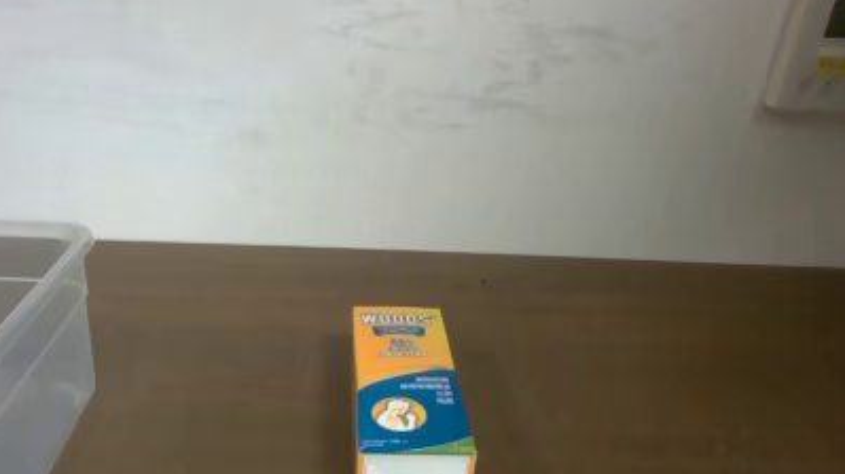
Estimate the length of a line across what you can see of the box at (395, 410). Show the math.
Physical size ≈ 5.5 cm
Opposite edges: (356, 410), (464, 410)
Size in pixels = 464 - 356 = 108 px
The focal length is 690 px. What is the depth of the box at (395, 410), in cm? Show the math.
Distance from the camera = focal length * physical size / size in pixels = 690 * 5.5 / 108 = 35.1 cm
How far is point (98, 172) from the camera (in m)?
0.600
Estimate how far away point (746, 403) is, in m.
0.436
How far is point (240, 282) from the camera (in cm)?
56.0
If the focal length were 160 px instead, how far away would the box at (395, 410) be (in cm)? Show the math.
Distance from the camera = focal length * physical size / size in pixels = 160 * 5.5 / 108 = 8.1 cm
